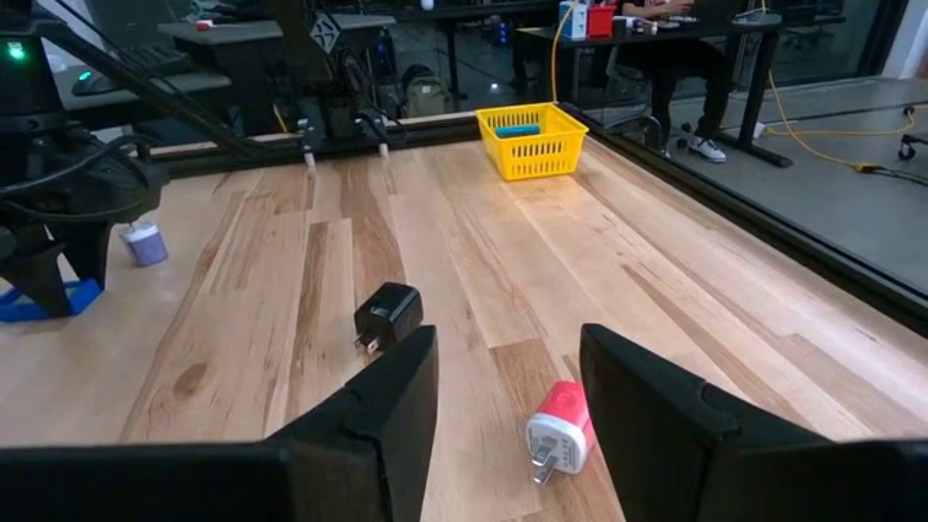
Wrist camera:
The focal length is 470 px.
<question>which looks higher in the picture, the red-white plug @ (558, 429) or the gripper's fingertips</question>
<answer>The gripper's fingertips</answer>
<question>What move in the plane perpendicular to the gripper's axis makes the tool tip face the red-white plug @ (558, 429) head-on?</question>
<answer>Right 3.1 cm / down 9.5 cm</answer>
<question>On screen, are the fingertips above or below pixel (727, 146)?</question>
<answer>Below</answer>
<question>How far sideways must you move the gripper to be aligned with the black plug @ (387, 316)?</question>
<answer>Left 6.6 cm</answer>
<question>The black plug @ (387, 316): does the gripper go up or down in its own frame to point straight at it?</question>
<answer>Down</answer>
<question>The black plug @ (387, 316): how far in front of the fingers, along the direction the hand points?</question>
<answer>18.0 cm</answer>
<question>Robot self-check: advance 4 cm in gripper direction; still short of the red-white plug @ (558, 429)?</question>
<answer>Yes</answer>
